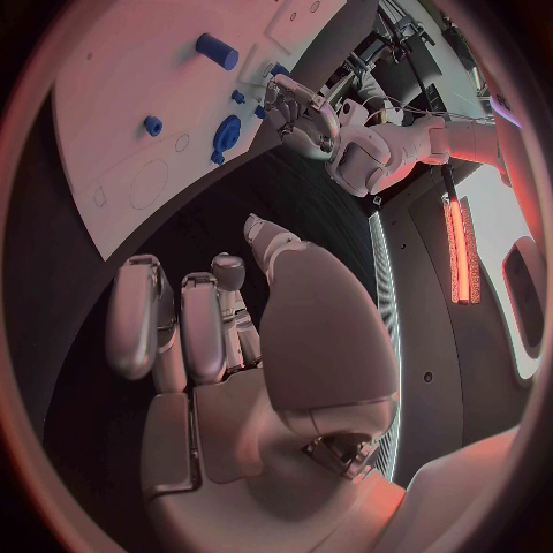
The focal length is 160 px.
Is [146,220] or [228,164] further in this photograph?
[228,164]

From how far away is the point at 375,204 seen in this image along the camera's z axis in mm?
2276

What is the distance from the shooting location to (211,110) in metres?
0.16

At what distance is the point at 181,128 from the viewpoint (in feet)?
0.45

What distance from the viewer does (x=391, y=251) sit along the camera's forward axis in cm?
169.7

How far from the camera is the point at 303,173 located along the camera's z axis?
153.9 centimetres

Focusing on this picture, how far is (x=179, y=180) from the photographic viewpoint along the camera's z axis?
205mm

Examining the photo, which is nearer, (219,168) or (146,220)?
(146,220)

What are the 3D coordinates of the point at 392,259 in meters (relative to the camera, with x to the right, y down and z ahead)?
(1.528, -0.174, 1.621)

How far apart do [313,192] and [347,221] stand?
0.61 m

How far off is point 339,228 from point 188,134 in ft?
5.66

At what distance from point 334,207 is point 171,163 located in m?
1.87

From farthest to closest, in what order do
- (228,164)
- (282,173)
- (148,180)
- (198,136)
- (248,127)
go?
(282,173)
(228,164)
(248,127)
(198,136)
(148,180)

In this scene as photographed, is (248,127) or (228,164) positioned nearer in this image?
(248,127)

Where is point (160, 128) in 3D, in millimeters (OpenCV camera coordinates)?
(-97, -103, 89)

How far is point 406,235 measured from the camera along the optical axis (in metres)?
1.59

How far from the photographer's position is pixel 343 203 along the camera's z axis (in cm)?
194.4

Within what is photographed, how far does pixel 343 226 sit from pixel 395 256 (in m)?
0.77

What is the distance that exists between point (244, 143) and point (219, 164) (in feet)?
0.41

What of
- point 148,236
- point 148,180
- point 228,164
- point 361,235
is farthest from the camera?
point 361,235

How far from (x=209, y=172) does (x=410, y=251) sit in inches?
84.94

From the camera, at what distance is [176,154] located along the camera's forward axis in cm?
16.2

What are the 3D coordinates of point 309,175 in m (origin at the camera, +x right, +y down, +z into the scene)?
(0.422, -0.932, 1.606)
